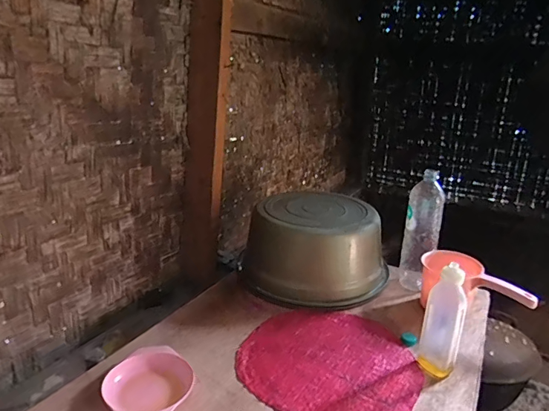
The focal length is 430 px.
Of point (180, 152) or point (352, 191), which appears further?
point (352, 191)

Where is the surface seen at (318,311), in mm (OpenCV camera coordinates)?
(106, 255, 1027)

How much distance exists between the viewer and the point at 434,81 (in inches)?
82.13

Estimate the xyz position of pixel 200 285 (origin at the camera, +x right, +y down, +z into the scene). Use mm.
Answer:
(-213, 235, 1264)

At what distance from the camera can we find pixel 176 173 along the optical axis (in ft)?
3.799

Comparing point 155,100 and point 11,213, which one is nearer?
point 11,213

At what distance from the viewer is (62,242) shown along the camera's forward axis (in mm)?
925

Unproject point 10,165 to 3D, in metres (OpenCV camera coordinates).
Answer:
(-0.466, -0.072, 0.787)

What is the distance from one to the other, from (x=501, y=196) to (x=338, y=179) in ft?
2.743

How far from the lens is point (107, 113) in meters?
0.928

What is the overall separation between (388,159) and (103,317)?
174.6 centimetres

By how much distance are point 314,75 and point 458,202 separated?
42.65 inches

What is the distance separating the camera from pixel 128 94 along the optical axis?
0.957 metres

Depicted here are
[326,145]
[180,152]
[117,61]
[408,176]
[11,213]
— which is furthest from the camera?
[408,176]

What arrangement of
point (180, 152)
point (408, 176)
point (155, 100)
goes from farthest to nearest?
point (408, 176) > point (180, 152) > point (155, 100)

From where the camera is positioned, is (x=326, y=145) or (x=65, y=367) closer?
(x=65, y=367)

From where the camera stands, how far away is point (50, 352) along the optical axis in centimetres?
94.7

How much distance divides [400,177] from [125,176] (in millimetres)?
1693

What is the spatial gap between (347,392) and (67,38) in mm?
824

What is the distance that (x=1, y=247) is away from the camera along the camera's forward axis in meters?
0.811

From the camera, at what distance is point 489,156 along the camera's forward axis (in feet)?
6.899

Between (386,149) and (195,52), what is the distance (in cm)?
153.1

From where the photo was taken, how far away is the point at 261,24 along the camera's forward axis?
127.5 centimetres
